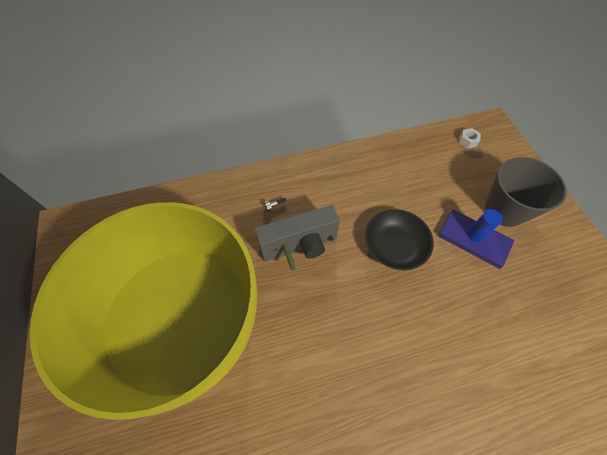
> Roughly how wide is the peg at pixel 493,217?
~0.021 meters
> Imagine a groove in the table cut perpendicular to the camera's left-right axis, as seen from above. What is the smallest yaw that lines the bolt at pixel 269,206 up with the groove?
~66°
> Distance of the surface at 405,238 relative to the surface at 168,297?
~0.299 meters
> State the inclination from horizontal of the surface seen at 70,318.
~80°
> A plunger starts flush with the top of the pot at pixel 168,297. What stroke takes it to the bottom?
~0.086 meters
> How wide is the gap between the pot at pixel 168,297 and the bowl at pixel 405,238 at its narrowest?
~0.143 meters
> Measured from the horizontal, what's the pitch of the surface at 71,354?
~80°
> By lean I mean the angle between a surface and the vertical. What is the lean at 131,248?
~12°
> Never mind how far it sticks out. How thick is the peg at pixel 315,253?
~0.025 meters
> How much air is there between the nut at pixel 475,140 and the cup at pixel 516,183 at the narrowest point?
~0.081 meters
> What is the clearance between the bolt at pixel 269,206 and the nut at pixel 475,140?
~0.282 meters
